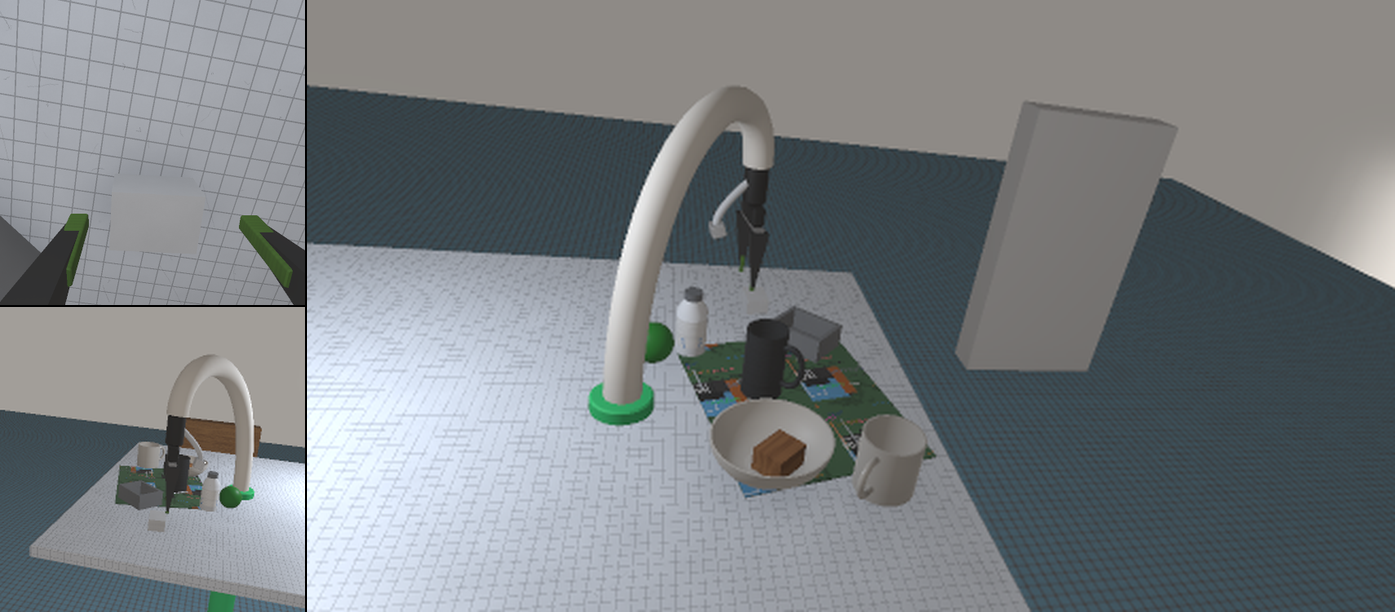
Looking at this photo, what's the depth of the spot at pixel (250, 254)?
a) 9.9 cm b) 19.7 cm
b)
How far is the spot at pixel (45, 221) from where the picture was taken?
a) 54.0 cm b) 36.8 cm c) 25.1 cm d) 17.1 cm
d)
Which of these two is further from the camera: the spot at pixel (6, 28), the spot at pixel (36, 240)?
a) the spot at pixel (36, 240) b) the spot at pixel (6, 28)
a)
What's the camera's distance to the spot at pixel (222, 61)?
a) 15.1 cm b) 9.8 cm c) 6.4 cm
a)
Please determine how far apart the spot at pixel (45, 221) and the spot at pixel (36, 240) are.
1.9 cm
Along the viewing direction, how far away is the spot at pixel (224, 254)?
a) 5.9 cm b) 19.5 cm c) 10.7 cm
b)
